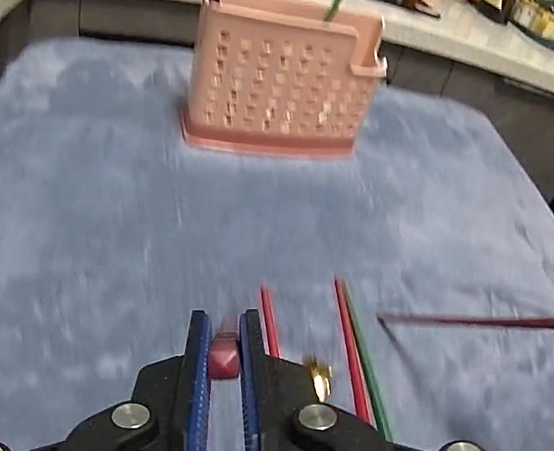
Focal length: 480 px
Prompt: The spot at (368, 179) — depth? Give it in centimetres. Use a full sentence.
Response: The camera is separated from the spot at (368, 179) by 49.6 centimetres.

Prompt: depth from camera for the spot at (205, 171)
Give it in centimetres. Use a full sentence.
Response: The distance between the lens and the spot at (205, 171) is 43.7 centimetres.

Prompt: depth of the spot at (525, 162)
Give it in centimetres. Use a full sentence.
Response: Along the camera's viewing axis, the spot at (525, 162) is 108.3 centimetres out.

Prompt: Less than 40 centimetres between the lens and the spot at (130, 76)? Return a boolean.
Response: false

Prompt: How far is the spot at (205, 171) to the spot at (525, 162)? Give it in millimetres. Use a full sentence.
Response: The 3D distance between the spot at (205, 171) and the spot at (525, 162) comes to 957 millimetres.

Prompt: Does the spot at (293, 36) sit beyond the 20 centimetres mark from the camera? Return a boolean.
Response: true

